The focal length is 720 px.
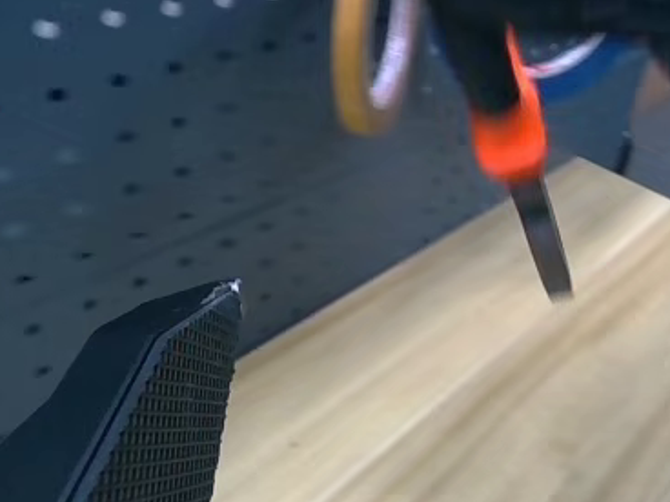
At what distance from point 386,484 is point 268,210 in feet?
0.485

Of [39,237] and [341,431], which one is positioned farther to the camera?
[341,431]

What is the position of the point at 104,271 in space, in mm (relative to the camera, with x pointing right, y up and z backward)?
(-95, -9, -316)

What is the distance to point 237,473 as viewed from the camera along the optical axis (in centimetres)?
35.2

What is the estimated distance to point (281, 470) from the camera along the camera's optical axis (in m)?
0.354

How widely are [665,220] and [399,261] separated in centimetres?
23.6

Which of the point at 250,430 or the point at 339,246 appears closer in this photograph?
the point at 250,430

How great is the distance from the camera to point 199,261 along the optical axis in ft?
1.162

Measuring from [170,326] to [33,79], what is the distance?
0.649 feet

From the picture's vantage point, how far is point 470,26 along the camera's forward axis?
16.7cm

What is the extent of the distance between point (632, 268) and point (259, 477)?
0.308 metres

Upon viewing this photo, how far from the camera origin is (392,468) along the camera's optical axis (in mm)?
357

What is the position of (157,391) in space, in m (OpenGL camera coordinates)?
(-0.018, -0.014, -0.076)

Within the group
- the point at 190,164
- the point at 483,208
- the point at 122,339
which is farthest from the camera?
the point at 483,208

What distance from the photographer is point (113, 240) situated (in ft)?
1.021

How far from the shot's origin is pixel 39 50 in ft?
0.809

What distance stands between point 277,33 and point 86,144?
0.092 m

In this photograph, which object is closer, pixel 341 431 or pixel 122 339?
pixel 122 339

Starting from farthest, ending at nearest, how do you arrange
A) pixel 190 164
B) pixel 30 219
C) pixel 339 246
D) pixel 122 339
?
pixel 339 246 → pixel 190 164 → pixel 30 219 → pixel 122 339

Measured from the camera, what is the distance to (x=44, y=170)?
272 mm

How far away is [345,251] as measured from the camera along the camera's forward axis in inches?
17.20

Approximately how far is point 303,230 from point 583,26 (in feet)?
0.821

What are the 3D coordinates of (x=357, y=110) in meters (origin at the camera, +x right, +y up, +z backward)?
(0.009, 0.055, -0.285)
